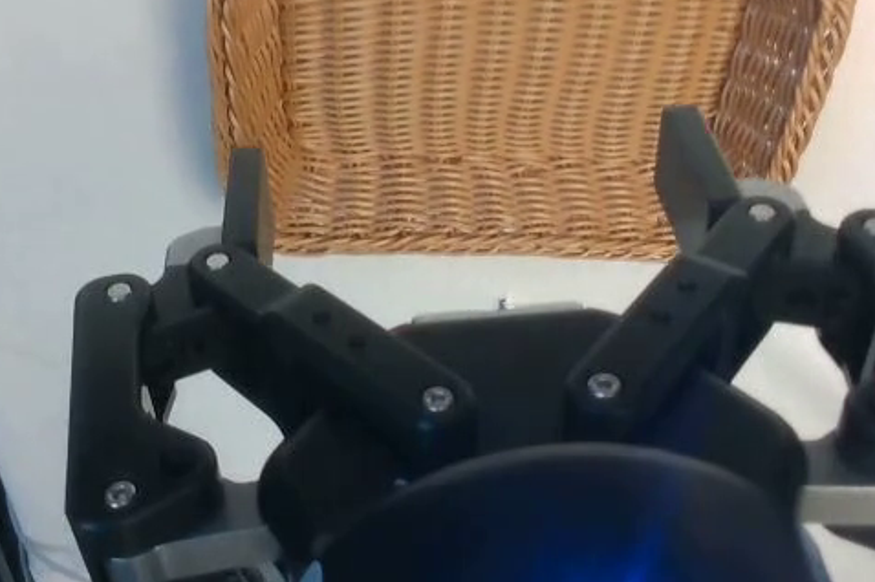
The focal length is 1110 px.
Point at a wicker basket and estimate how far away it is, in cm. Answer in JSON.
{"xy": [453, 88], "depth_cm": 60.1}
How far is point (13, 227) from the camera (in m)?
0.694
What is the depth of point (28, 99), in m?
0.626
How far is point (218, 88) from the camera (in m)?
0.540
